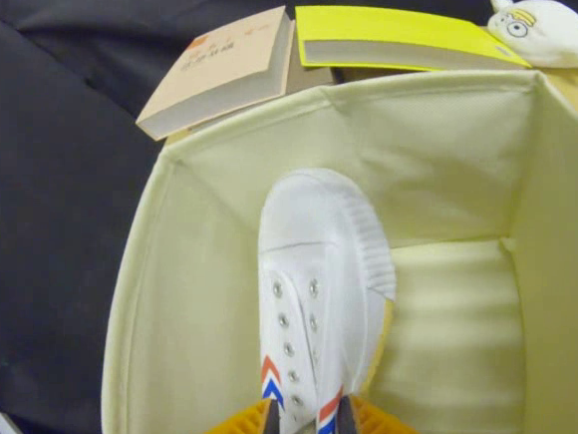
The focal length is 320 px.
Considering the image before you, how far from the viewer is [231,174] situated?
6.87 inches

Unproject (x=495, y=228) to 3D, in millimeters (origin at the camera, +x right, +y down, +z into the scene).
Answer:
(152, 4, 204)

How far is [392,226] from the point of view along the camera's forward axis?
217 millimetres

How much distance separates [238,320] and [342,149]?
12.4 cm

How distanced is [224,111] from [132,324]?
0.250 metres

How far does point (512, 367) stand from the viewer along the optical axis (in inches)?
6.35

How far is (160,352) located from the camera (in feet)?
0.405

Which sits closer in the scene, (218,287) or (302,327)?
(302,327)

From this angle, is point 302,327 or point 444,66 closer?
point 302,327

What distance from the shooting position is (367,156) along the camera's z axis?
0.525 ft

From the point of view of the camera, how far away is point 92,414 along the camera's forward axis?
570 millimetres

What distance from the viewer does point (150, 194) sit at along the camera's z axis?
14.9 cm

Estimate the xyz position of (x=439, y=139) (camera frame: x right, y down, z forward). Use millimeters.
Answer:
(72, -47, 141)

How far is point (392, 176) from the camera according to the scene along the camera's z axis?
17.1 cm

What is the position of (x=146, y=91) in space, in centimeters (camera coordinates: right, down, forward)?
(-35.2, -37.3, 68.5)

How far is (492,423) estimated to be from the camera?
0.465 feet

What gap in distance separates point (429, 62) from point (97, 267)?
0.794 metres

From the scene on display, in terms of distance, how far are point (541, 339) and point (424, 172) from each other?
0.138 metres

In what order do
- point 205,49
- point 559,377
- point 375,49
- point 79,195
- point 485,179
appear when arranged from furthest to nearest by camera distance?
point 79,195
point 205,49
point 375,49
point 485,179
point 559,377

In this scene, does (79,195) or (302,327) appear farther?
(79,195)

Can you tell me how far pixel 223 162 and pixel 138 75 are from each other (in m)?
0.690

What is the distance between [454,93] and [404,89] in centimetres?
2.3

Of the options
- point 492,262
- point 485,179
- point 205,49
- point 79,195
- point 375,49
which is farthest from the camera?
point 79,195
